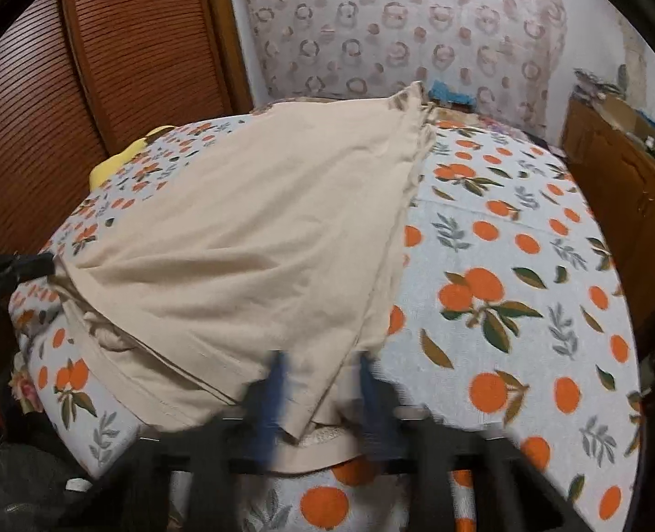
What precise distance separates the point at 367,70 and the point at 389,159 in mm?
1997

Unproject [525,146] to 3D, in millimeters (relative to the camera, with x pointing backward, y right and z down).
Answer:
(-277, 255, -160)

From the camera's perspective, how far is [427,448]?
0.058 meters

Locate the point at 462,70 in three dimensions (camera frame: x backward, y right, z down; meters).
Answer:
(-1.428, 0.920, -1.356)

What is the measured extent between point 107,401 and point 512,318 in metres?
0.248

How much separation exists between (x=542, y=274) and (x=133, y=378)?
0.892 feet

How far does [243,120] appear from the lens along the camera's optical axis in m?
0.382

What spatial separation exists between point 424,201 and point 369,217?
0.193ft

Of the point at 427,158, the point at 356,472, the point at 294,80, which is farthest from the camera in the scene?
the point at 294,80

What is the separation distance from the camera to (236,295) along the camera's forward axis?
140mm

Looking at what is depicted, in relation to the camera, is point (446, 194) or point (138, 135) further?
point (138, 135)

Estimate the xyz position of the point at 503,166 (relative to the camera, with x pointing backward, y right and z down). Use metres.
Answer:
(-0.242, 0.184, -0.108)

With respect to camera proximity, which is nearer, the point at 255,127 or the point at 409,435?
the point at 409,435

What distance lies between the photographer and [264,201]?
0.607 feet

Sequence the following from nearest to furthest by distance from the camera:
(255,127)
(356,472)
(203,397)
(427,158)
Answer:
(356,472)
(203,397)
(427,158)
(255,127)

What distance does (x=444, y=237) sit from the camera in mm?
183

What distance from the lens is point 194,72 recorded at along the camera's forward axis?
95.7 cm

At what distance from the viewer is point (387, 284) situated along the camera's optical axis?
0.158 metres

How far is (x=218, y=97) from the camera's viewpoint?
3.794 feet

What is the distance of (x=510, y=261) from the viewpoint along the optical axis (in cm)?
16.4

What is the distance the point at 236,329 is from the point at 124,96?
110.2cm

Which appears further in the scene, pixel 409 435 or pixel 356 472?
pixel 356 472

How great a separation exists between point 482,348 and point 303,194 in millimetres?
151
